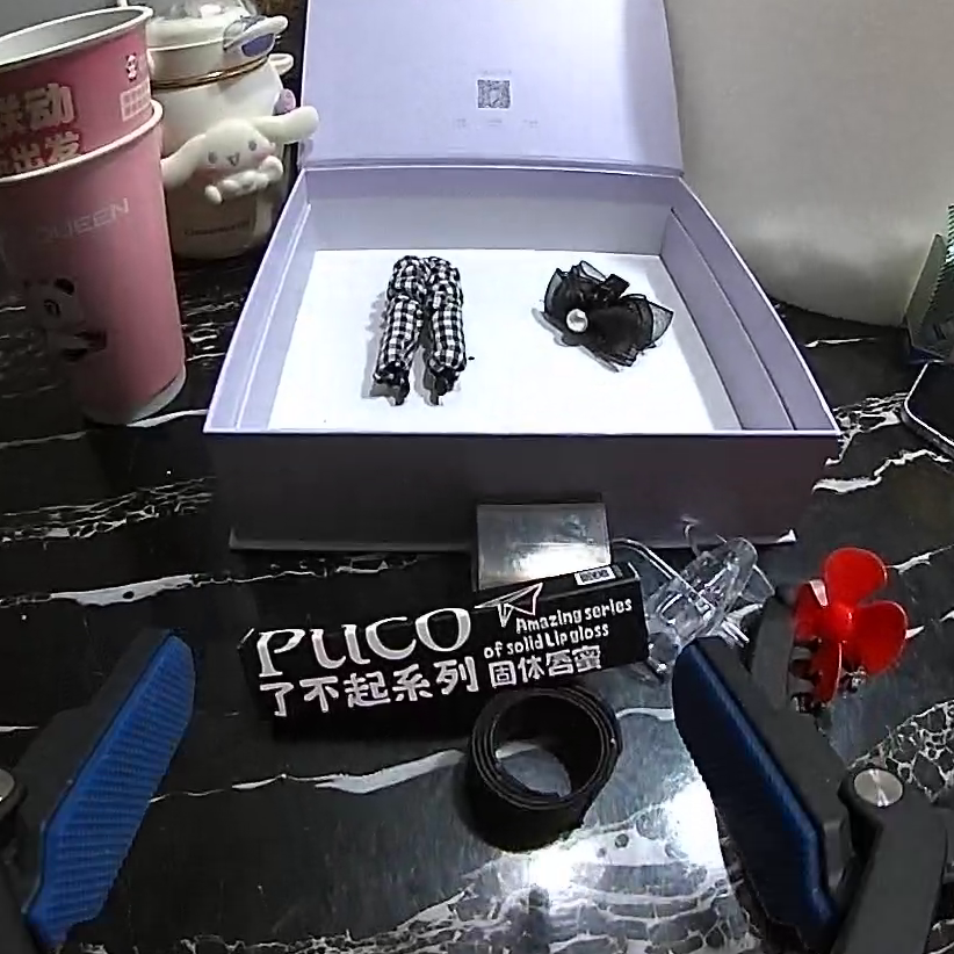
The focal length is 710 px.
Q1. Tap the white foam block located at (871, 72) on its right side, camera view. Does the white foam block located at (871, 72) end up closer or farther, relative to the black bow?
A1. closer

Q2. If this photo were mirrored horizontally, which would appear on the left, the white foam block located at (871, 72) or the black bow?
A2. the white foam block

Q3. Ranked by vertical place in the image, with rank 1 nearest the top edge, which of the black bow or the white foam block located at (871, 72) has the lower-numbered rank?
A3. the white foam block

